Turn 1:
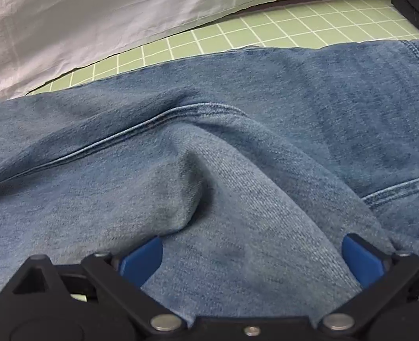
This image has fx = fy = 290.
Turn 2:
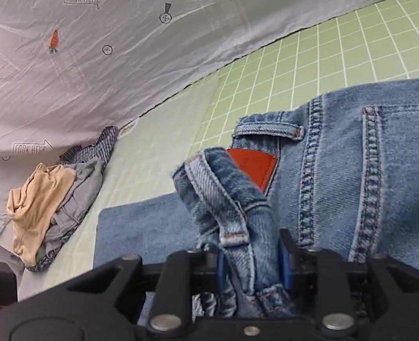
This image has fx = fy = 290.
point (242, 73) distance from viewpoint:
20.1 inches
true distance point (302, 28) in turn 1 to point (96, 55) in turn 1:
11.9 inches
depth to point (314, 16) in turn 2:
18.0 inches
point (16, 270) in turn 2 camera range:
30.7 inches
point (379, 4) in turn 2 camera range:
14.5 inches
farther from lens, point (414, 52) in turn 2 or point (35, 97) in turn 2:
point (35, 97) in turn 2
